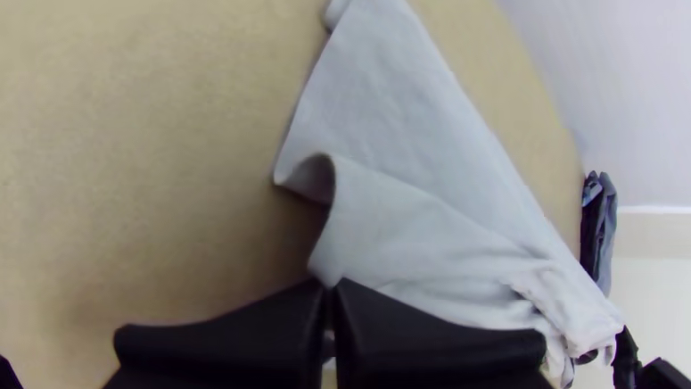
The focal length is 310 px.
Identify whichever of the surface at (309, 150) and the t-shirt located at (420, 144) lies farther from the camera.
t-shirt located at (420, 144)
How long would a straight line from the t-shirt located at (420, 144) to the surface at (209, 219) be in inches? Number only.
4.4
what depth is the surface at (268, 67) at
Answer in inches. Number only.
4.6
Report the depth value at the surface at (209, 219). Answer in inches. Number only.
4.0
I need to know: is the surface at (143, 319) nearer the camera than the surface at (239, 133) is? (yes/no)
yes
Between the surface at (239, 133) and the surface at (155, 121), what's the distance in inches? Number only.
1.3
distance camera the surface at (213, 263)
Answer in inches. Number only.
4.0
how far is the surface at (143, 319) from the surface at (268, 67) in real life
Answer in inches. Number only.
4.3
